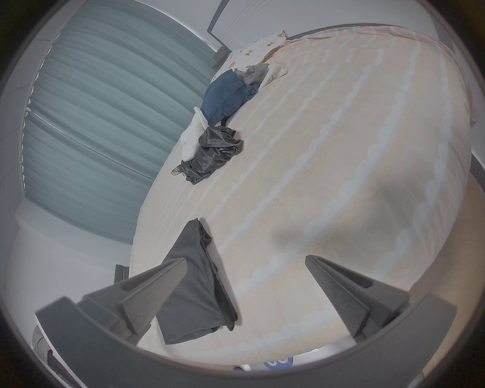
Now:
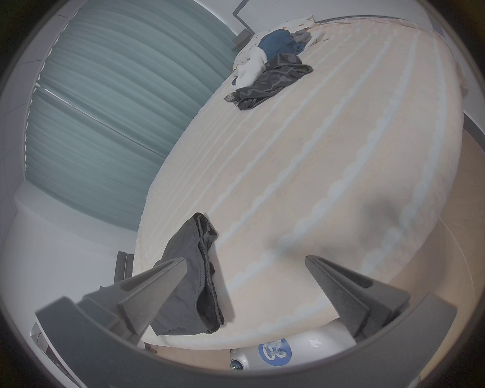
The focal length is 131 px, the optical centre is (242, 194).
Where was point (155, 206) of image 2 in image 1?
[140, 239]
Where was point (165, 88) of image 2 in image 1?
[148, 113]
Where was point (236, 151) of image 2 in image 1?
[177, 234]
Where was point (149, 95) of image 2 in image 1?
[134, 121]
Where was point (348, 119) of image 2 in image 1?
[227, 261]
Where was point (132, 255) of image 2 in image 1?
[128, 267]
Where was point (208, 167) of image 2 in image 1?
[165, 234]
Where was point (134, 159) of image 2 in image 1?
[124, 181]
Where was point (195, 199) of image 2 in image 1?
[158, 259]
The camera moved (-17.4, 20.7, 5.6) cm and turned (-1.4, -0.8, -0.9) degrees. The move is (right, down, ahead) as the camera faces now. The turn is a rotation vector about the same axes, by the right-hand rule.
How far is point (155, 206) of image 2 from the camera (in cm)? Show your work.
Match in image 1: (140, 239)
Lens distortion: too large to triangulate
Depth by eye ≈ 70.4 cm
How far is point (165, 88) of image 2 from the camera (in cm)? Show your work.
Match in image 1: (148, 113)
Lens distortion: too large to triangulate
Depth by eye ≈ 103.9 cm
